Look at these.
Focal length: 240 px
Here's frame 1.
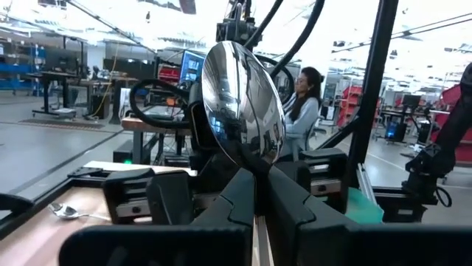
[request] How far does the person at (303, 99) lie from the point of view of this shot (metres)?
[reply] about 1.79 m
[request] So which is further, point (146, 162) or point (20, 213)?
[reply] point (146, 162)
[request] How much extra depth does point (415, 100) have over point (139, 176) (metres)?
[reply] about 4.49 m
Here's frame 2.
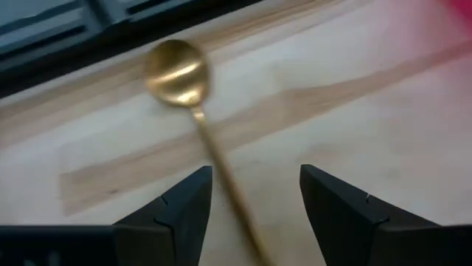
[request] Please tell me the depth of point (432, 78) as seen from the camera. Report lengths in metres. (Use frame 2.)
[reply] about 0.14 m
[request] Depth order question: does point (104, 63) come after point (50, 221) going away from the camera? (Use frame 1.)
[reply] yes
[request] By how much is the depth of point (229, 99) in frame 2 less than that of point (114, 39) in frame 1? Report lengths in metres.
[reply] 4.49 m
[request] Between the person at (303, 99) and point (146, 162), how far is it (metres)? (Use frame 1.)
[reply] about 1.30 m
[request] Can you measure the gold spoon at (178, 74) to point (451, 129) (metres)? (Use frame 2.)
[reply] about 0.16 m
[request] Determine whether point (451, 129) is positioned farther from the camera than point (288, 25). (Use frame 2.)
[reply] no
